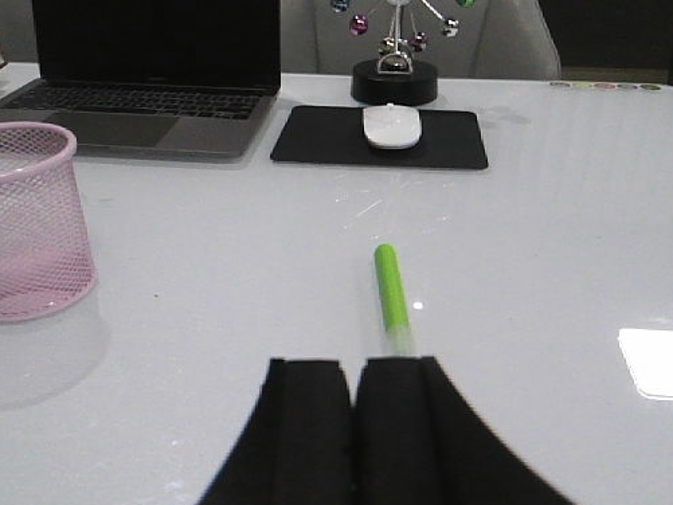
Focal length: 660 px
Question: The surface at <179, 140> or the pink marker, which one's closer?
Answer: Pink marker not visible

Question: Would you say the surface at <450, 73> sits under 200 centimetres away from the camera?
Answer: Yes

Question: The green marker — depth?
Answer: 42.0 centimetres

